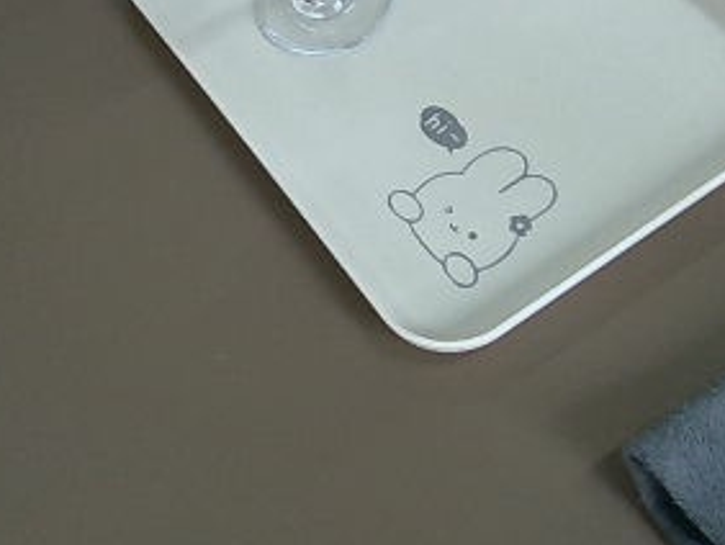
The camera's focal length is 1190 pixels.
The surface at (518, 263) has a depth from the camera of 0.51 m.
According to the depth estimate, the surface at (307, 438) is 0.49 m from the camera.
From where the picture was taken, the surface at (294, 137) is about 0.56 m away.
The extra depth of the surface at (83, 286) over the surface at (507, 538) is 0.08 m.
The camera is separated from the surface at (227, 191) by 0.55 m.
